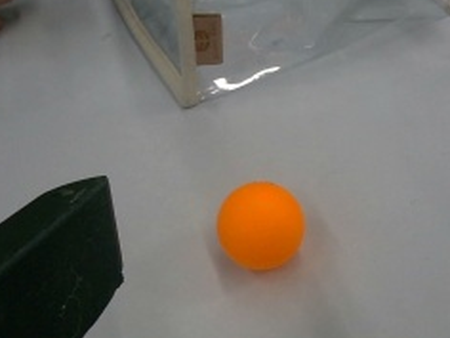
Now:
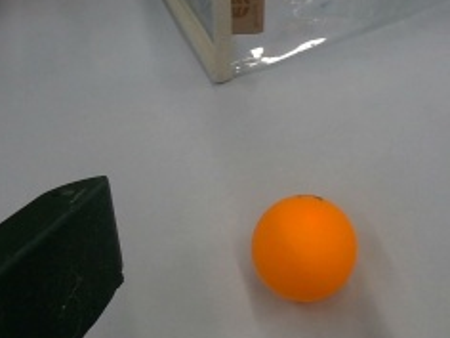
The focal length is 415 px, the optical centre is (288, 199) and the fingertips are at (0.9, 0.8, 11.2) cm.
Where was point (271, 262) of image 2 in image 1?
[233, 238]
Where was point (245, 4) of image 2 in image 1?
[206, 40]
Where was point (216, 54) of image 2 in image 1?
[183, 83]
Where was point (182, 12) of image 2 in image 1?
[153, 52]
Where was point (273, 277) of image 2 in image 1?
[236, 250]
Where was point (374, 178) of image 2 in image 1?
[320, 175]
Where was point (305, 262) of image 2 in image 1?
[261, 232]
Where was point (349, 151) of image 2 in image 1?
[299, 156]
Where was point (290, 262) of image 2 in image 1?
[249, 234]
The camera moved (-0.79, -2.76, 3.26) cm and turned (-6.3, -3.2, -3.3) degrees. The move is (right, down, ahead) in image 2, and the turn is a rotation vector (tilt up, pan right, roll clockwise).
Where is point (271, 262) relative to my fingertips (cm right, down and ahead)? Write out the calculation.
Match in image 1: (233, 238)
Lens distortion: small
With the camera's turn undone = (233, 238) rotated by (6.3, 3.2, 3.3) degrees = (256, 190)
Disparity in y = 190 - 262 = -72 px
Pixels from centre = 190 - 199 = -9 px
Depth = (focal length * move down - pixels from centre * move ahead) / disparity = (415 * (-2.76) - (-9) * 3.26) / (-72) = (-1145.4 - (-29.34)) / (-72) = -1116.06 / (-72) = 15.5 cm
Right of the camera = (x - centre x) * depth / focal length = (271 - 288) * 15.5 / 415 = -0.6 cm
Down from the camera = (y - centre y) * depth / focal length = (262 - 199) * 15.5 / 415 = 2.4 cm
Offset = (right, down, depth) - fingertips = (-0.6, 2.4, 15.5) - (0.9, 0.8, 11.2) = (-1.5, 1.6, 4.3) cm
Between the fingers? no
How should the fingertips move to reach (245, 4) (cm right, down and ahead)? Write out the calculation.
Match in image 1: (206, 40)
Lens distortion: small
With the camera's turn undone = (206, 40) rotated by (6.3, 3.2, 3.3) degrees = (237, -17)
Disparity in y = -17 - 4 = -21 px
Pixels from centre = -17 - 199 = -216 px
Depth = (focal length * move down - pixels from centre * move ahead) / disparity = (415 * (-2.76) - (-216) * 3.26) / (-21) = (-1145.4 - (-704.16)) / (-21) = -441.24 / (-21) = 21.0 cm
Right of the camera = (x - centre x) * depth / focal length = (245 - 288) * 21.0 / 415 = -2.2 cm
Down from the camera = (y - centre y) * depth / focal length = (4 - 199) * 21.0 / 415 = -9.9 cm
Offset = (right, down, depth) - fingertips = (-2.2, -9.9, 21.0) - (0.9, 0.8, 11.2) = (-3.1, -10.7, 9.8) cm
Between the fingers? no
